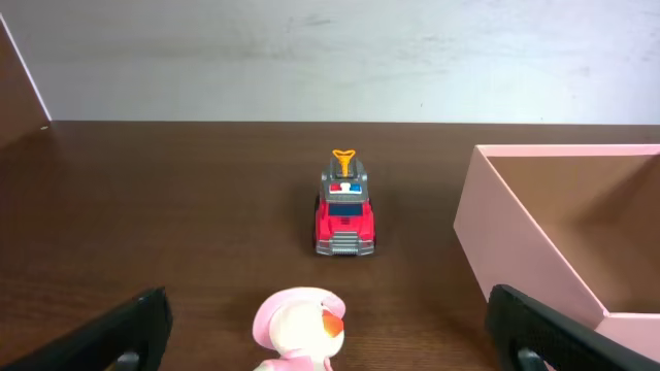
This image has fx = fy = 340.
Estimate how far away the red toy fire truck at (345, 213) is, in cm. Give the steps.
Actual size: about 10.8 cm
Edges: (345, 150), (345, 254)
Apparent size = 254 - 150 = 104 px
Distance = focal length * actual size / apparent size = 340 * 10.8 / 104 = 35.3 cm
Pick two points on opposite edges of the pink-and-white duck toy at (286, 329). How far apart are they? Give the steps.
Actual size: about 6.7 cm
Edges: (253, 329), (342, 329)
Apparent size = 342 - 253 = 89 px
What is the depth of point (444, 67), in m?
0.571
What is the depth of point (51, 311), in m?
0.290
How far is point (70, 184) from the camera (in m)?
0.458
